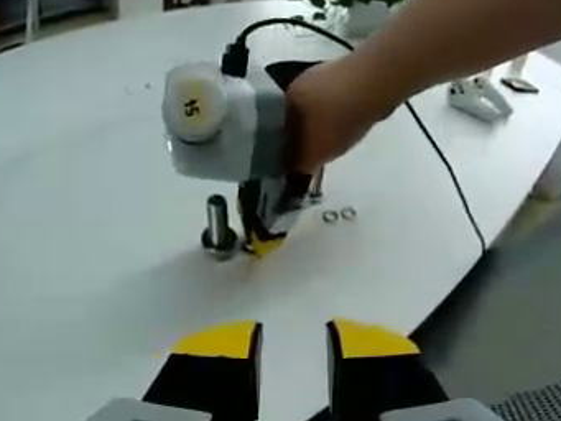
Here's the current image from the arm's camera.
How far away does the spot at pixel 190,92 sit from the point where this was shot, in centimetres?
18.1

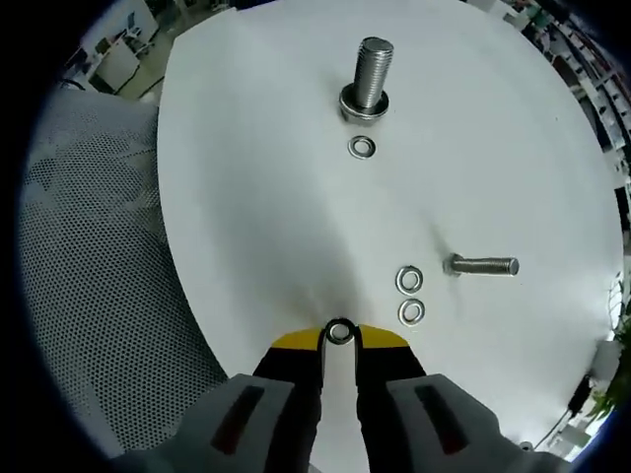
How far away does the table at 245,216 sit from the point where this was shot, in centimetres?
13.5

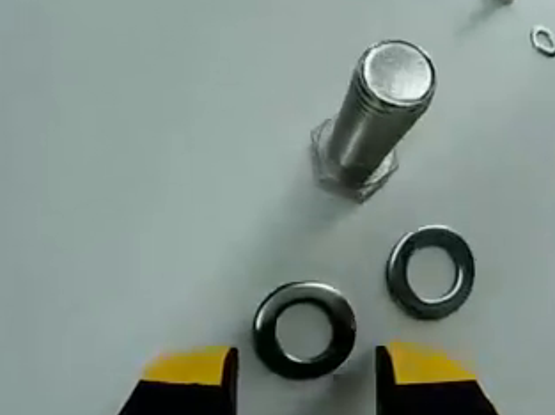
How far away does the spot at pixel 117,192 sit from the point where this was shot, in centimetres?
14.4

